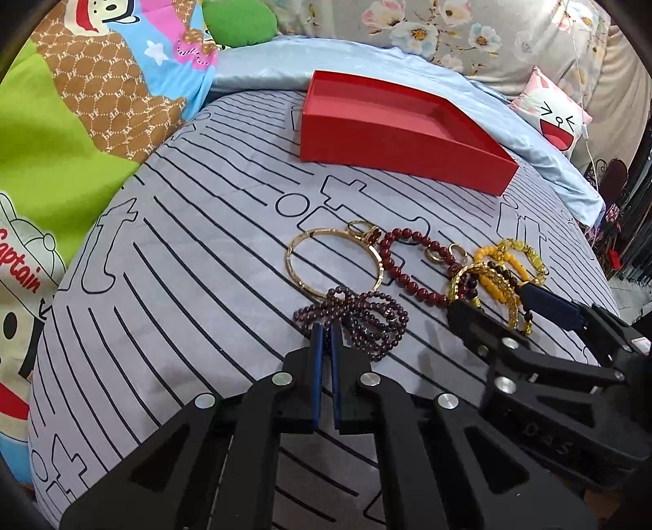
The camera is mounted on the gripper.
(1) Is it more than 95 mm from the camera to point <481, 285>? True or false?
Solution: true
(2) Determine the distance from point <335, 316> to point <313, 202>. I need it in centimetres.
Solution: Just about 9.2 cm.
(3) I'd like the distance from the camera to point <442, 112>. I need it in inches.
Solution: It's 13.9 in away.
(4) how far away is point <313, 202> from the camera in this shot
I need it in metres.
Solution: I'd estimate 0.187 m.
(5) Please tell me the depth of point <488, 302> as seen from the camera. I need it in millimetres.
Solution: It's 154 mm away.
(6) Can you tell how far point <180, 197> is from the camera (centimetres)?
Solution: I'd estimate 17.5 cm.
